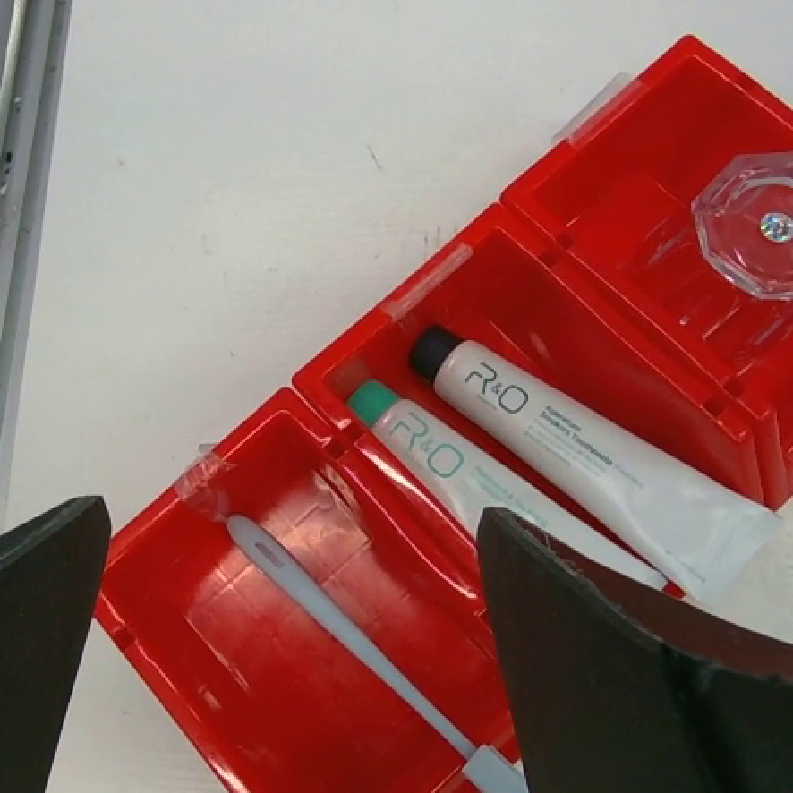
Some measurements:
1. what's the side-to-side gap from the fingers to the pale blue toothbrush seen at (362, 654)
(Unit: millimetres)
Right by 26 mm.
2. gripper axis vs the green cap seen at (371, 401): inside 50 mm? (yes/no)
No.
3. The black cap seen at (434, 351) is to the right of the end effector, true? (yes/no)
Yes.
4. How deep is the pale blue toothbrush seen at (362, 654) relative to the fingertips, in the gripper's pointing direction? (Unit: millimetres)
41 mm.
5. How far is the black cap seen at (434, 351) in front of your fingers, counting only the gripper's forward direction? (Unit: millimetres)
162 mm.
6. Give the lateral move that would center the gripper on the red bin seen at (283, 772). (Unit: millimetres)
Left by 7 mm.
